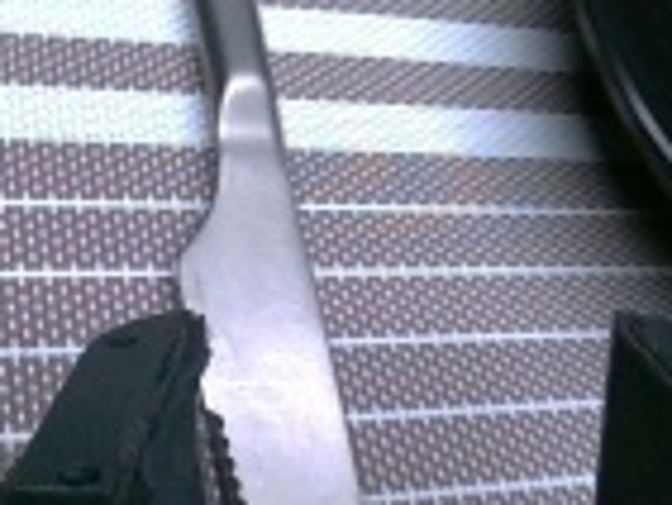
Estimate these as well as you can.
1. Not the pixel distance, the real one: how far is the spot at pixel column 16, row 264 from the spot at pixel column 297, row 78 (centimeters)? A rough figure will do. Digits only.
6
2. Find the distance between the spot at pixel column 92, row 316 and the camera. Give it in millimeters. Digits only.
147
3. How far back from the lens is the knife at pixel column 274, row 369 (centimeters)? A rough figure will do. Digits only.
15
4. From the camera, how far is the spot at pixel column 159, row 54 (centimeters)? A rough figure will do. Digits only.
18
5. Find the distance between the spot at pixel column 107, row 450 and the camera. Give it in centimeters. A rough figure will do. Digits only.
8
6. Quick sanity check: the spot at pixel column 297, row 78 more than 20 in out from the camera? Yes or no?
No.
